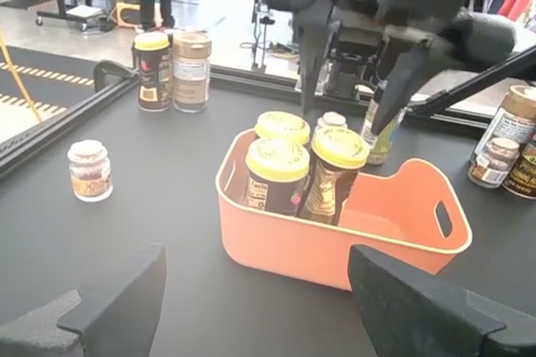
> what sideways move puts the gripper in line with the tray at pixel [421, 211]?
7.3 inches right
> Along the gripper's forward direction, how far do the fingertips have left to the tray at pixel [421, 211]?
~9.3 inches
